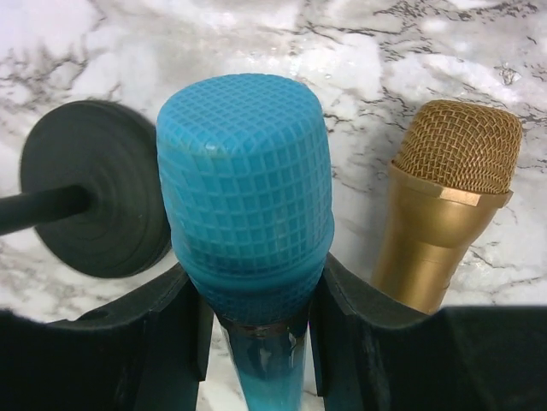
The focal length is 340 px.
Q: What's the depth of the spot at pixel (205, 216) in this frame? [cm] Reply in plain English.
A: The camera is separated from the spot at pixel (205, 216) by 7.5 cm.
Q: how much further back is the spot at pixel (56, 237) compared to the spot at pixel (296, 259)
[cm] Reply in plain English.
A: The depth gap between the spot at pixel (296, 259) and the farther spot at pixel (56, 237) is 12.4 cm.
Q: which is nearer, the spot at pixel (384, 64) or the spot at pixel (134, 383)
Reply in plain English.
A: Of the two, the spot at pixel (384, 64) and the spot at pixel (134, 383), the one nearest the camera is the spot at pixel (134, 383).
